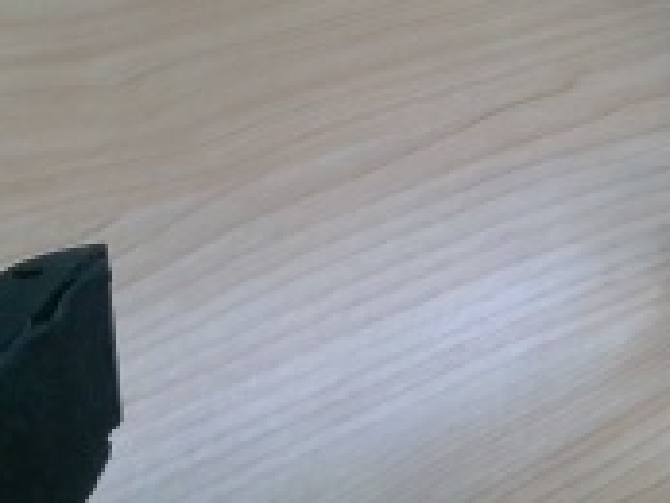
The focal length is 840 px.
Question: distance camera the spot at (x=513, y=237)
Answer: Roughly 9.2 in.

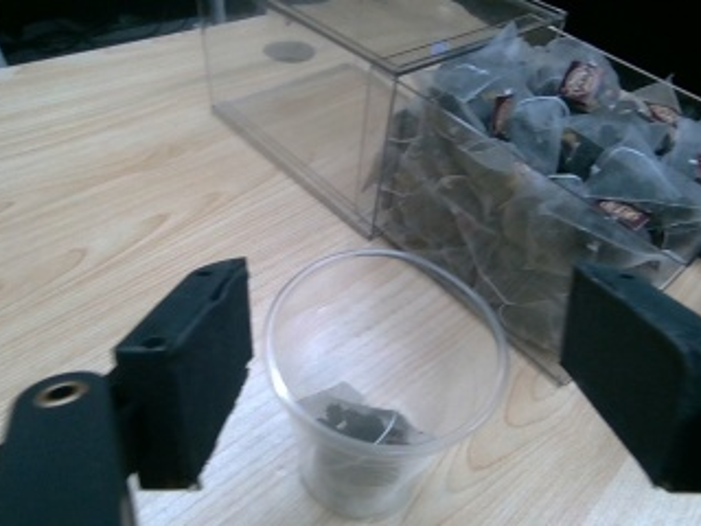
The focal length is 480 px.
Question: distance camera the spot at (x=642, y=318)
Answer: Roughly 2.9 in.

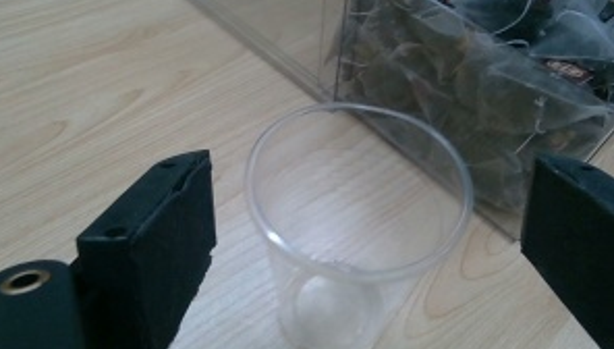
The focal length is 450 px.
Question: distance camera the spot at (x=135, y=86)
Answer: Roughly 11.9 in.

